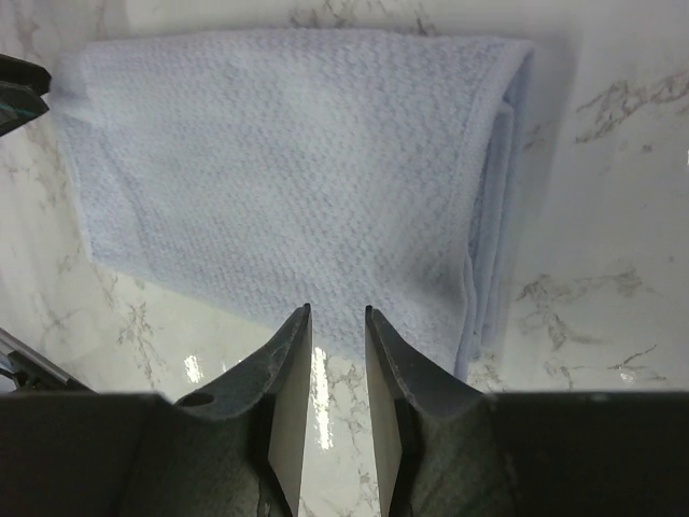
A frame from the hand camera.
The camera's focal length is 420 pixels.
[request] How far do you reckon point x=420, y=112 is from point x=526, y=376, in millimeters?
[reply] 107 millimeters.
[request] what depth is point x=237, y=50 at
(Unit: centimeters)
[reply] 16.1 centimeters.
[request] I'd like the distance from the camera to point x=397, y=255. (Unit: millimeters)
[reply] 158 millimeters.
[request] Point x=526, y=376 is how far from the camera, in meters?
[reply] 0.161 meters.
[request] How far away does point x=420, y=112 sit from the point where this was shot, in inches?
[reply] 5.3 inches.
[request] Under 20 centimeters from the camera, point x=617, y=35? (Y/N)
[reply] Y.
